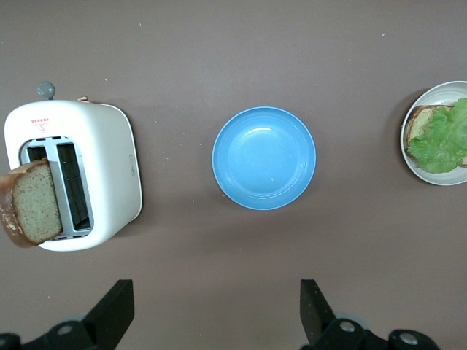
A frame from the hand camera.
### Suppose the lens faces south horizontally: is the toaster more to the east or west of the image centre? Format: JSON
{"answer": "east"}

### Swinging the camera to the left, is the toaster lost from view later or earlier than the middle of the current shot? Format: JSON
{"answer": "later"}

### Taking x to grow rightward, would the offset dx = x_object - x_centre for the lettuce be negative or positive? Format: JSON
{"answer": "positive"}

